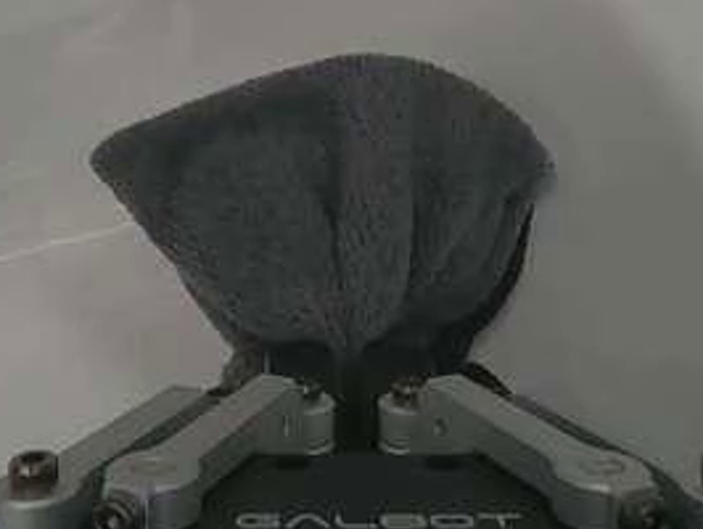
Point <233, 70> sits 0.23 m from the camera.
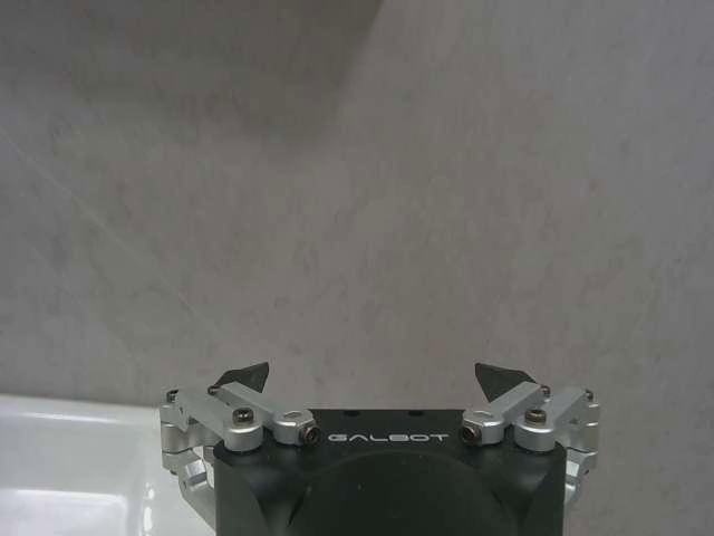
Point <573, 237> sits 0.39 m from the camera.
